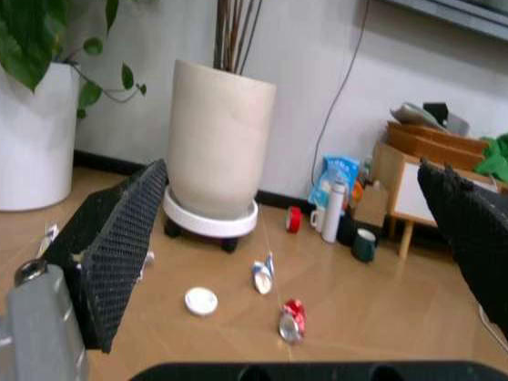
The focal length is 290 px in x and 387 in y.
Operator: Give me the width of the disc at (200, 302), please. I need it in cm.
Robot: 9.6cm
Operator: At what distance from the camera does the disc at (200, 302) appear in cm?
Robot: 84.3cm
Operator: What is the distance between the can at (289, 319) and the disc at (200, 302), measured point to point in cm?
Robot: 25.7cm
